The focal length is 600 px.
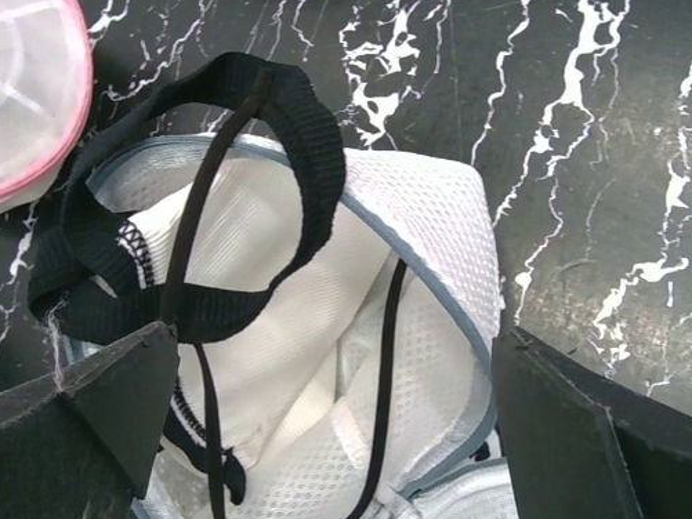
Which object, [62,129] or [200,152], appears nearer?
[200,152]

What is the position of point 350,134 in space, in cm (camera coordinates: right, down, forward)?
(0.3, -6.9, 33.2)

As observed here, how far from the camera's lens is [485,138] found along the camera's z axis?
0.306 meters

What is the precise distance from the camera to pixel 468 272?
0.202 meters

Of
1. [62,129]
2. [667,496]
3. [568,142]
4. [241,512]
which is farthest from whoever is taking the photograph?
[62,129]

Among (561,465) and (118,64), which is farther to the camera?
(118,64)

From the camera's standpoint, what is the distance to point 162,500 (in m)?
0.200

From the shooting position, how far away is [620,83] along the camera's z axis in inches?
11.39

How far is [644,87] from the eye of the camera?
0.936ft

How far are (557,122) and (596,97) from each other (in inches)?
0.86

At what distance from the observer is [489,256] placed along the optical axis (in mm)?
221

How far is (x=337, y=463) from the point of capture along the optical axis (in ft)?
0.757

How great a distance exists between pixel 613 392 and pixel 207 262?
14.0cm

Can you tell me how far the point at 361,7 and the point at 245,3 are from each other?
8.0 cm

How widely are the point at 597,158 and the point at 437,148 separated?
79mm

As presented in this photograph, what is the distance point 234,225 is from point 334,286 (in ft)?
0.344

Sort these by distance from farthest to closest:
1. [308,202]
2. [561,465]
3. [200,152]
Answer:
1. [200,152]
2. [308,202]
3. [561,465]

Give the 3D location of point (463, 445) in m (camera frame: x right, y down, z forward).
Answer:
(0.047, 0.074, 0.236)

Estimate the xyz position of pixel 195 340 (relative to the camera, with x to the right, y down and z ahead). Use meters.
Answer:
(-0.046, 0.025, 0.186)

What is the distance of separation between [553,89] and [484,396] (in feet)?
0.547

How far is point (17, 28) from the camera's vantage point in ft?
1.083

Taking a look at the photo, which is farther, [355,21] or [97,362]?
[355,21]

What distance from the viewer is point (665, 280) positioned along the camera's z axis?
0.262 m
